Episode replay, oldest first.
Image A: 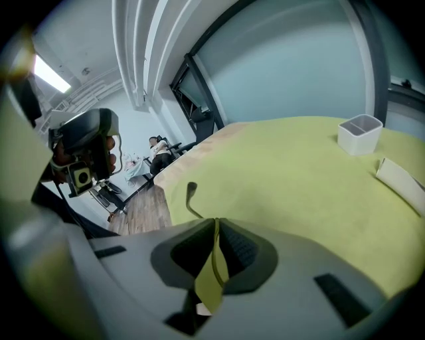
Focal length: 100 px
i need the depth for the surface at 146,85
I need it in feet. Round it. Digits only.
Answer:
5
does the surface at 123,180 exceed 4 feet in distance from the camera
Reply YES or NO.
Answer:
YES
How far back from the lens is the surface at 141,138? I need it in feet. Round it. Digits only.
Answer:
7
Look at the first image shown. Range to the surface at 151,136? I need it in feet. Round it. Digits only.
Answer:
7
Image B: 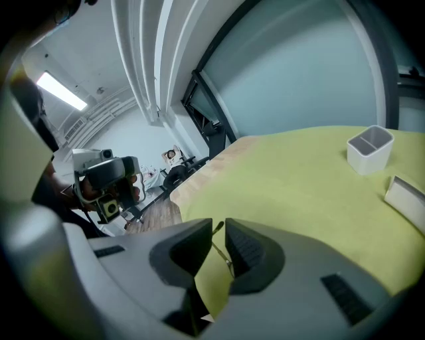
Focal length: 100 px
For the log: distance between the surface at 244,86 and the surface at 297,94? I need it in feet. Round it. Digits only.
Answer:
2
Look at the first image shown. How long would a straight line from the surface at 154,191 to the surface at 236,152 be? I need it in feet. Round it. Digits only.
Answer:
7
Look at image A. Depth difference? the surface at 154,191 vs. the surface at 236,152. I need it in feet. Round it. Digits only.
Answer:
5
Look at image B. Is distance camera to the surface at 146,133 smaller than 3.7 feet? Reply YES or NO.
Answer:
NO
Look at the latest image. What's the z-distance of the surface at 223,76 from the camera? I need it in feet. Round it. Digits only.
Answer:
3
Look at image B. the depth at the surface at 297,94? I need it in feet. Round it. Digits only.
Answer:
2
